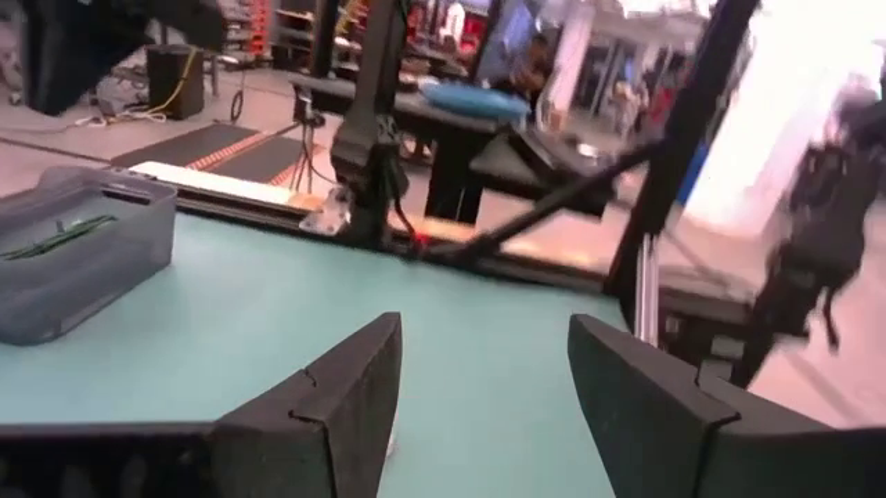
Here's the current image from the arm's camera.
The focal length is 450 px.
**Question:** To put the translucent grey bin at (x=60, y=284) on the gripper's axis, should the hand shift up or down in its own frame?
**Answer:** It's down in the gripper's frame.

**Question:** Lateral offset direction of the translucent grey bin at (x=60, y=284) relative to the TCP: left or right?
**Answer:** left

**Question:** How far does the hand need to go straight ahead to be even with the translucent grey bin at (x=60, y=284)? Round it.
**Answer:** 10 inches in the pointing direction.

